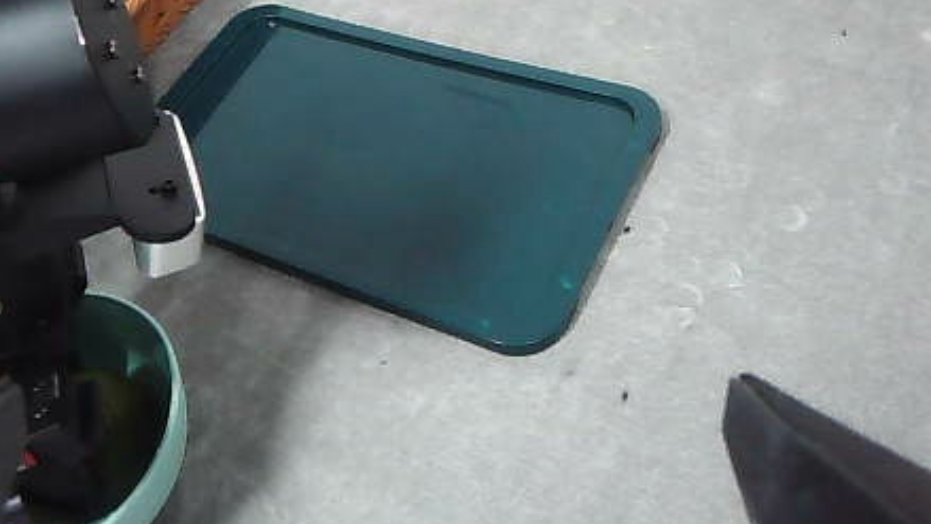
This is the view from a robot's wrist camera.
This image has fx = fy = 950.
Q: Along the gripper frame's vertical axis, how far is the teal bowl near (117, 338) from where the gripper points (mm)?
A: down by 136 mm
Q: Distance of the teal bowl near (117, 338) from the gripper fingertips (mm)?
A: approx. 301 mm
